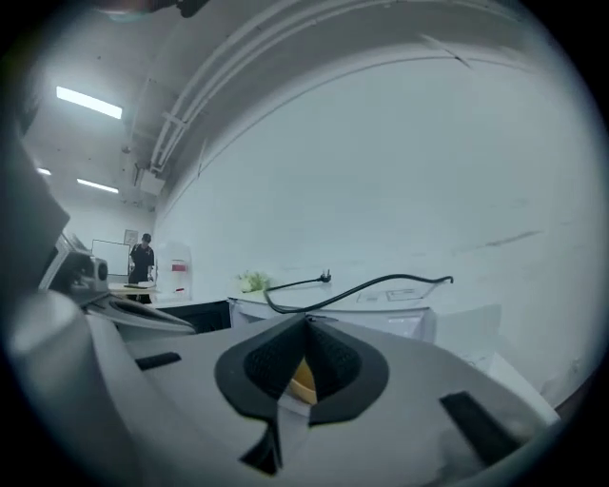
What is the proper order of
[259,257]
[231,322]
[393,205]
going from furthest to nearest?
[259,257] → [393,205] → [231,322]

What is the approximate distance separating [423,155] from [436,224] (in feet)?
0.93

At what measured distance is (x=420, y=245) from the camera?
0.40 meters

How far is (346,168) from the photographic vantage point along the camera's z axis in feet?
1.88

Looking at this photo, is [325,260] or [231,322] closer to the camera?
[231,322]

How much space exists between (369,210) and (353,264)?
0.21 metres

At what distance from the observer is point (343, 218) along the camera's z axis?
1.820 feet

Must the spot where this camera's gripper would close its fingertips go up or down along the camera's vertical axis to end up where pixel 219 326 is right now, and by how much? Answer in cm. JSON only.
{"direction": "down", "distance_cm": 13.5}

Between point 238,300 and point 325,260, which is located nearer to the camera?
point 238,300

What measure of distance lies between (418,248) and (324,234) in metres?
0.35

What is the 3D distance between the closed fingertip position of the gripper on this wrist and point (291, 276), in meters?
0.54

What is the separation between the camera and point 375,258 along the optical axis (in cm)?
47.2

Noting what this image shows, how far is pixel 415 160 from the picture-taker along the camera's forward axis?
0.43m

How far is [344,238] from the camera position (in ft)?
1.77

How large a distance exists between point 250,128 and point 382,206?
130.1 cm

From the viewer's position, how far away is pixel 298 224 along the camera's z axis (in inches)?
25.98

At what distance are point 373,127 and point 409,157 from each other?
23.6 cm

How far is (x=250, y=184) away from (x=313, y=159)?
466mm

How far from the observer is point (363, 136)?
548mm

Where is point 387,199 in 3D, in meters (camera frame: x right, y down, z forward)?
(0.301, -0.157, 0.475)

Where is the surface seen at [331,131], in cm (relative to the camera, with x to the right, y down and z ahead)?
(13.4, -57.7, 63.7)

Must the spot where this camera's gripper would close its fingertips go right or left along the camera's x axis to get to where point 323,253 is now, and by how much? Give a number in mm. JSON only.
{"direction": "right", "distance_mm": 76}

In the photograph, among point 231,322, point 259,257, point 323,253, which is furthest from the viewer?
point 259,257

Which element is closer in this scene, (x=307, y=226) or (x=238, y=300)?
(x=238, y=300)

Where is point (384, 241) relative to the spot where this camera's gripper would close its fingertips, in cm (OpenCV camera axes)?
(28.2, -5.6, 35.7)

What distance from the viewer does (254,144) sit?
963 mm

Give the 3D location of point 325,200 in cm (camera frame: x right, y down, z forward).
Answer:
(8.7, -18.1, 60.6)
